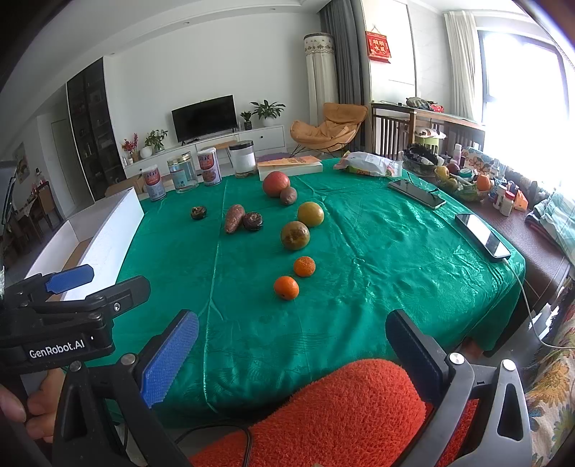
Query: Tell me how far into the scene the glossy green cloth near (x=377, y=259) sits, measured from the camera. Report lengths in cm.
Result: about 34 cm
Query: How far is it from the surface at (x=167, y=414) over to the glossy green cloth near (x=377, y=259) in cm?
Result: about 38 cm
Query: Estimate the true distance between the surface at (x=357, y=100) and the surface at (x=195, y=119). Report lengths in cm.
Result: about 212 cm
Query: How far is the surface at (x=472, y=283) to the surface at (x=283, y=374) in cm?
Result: about 31 cm
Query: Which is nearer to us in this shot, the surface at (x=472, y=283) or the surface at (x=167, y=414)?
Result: the surface at (x=167, y=414)
